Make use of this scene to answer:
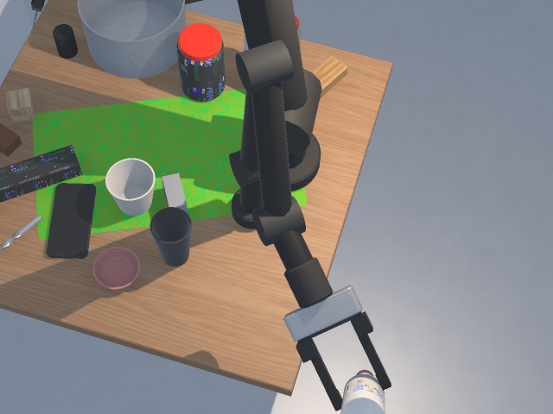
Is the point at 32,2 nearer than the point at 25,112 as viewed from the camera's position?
Yes

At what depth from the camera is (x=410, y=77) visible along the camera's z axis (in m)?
2.58

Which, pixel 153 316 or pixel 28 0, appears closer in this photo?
pixel 153 316

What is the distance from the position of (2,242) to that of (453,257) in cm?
113.6

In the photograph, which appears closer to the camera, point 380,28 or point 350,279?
point 350,279

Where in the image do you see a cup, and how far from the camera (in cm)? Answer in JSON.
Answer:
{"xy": [131, 185], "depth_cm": 169.3}

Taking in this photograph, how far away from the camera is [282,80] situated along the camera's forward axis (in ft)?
4.10

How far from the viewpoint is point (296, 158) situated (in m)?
1.67

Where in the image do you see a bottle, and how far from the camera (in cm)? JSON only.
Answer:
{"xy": [363, 395], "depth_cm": 126.1}

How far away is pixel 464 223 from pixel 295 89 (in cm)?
100.2

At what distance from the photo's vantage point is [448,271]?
7.547 ft

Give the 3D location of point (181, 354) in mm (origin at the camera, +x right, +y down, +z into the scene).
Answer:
(-155, 243, 1551)

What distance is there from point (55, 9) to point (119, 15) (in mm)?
131

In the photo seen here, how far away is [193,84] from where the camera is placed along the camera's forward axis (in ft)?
5.73

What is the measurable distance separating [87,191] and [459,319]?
99.3 cm

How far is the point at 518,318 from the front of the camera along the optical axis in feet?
7.36

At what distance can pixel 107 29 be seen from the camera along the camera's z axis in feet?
6.14

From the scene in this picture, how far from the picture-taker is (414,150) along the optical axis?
246.8cm

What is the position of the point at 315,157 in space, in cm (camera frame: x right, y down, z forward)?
(7.1, -8.9, 170.1)
